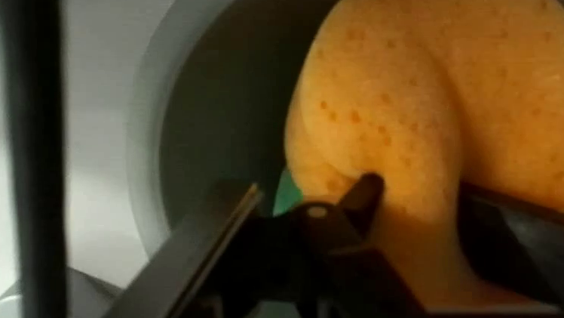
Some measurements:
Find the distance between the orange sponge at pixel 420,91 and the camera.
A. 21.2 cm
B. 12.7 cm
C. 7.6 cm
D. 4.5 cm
B
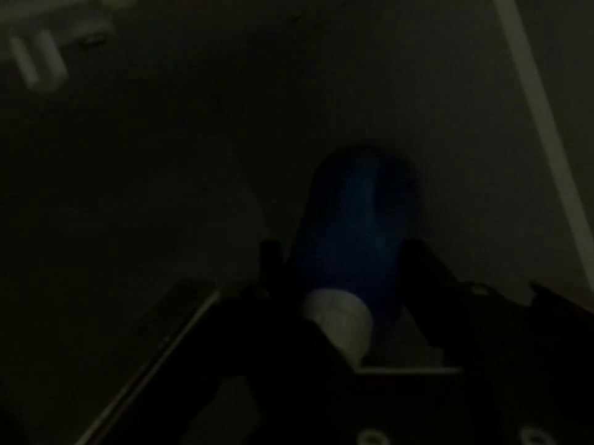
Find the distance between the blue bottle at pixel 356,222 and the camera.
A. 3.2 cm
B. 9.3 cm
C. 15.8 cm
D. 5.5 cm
C
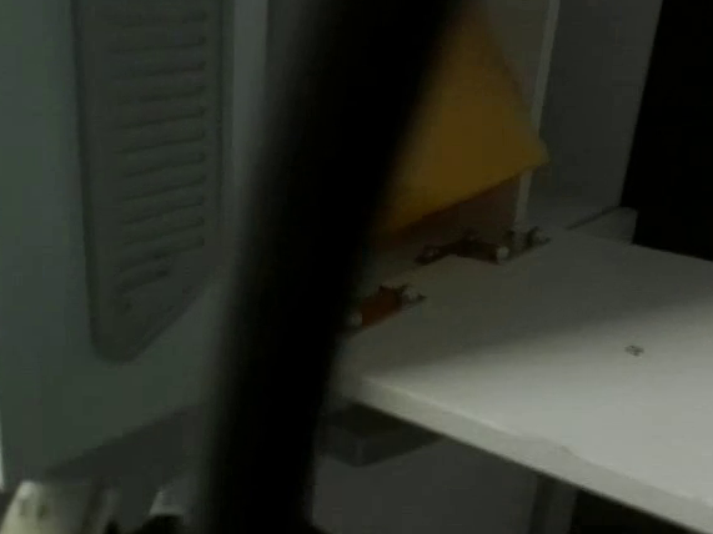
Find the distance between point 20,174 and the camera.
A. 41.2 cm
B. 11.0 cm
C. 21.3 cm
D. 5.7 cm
C
